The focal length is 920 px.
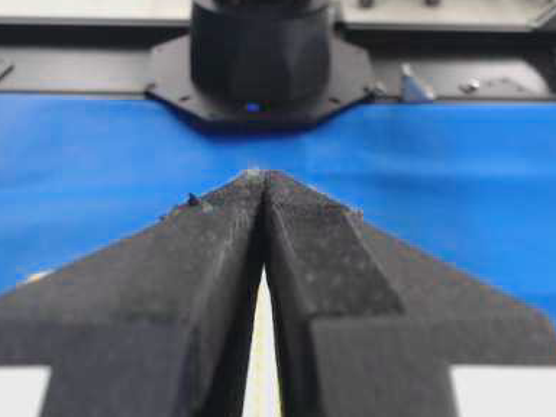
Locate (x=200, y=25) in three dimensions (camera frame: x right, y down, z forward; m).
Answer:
(-0.066, -0.157, 0.781)

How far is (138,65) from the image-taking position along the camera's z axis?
881 mm

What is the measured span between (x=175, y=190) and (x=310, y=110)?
15.1 centimetres

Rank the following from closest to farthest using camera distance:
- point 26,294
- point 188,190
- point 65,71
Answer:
point 26,294, point 188,190, point 65,71

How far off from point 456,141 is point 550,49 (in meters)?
0.236

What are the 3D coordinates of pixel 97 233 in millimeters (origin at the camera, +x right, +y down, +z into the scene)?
(-128, 18, 653)

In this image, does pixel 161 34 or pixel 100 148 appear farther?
pixel 161 34

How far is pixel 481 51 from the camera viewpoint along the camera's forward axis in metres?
0.931

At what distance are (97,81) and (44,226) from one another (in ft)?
2.393

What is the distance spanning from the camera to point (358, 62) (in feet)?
2.838

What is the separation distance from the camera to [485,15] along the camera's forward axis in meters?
3.014

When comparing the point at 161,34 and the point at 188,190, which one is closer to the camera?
the point at 188,190

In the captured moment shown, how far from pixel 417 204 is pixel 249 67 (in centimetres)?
19.2

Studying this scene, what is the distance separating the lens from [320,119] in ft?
2.563

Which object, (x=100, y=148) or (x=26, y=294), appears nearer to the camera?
(x=26, y=294)

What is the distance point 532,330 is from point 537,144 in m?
0.730

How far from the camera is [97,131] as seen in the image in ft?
2.525

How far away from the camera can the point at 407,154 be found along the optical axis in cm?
75.1

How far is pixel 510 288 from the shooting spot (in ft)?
0.436

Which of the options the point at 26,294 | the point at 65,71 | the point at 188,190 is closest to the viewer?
the point at 26,294

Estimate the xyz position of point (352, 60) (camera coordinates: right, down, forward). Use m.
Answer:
(0.071, -0.141, 0.871)

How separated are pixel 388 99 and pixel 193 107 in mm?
181

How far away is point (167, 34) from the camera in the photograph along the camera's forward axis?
916mm
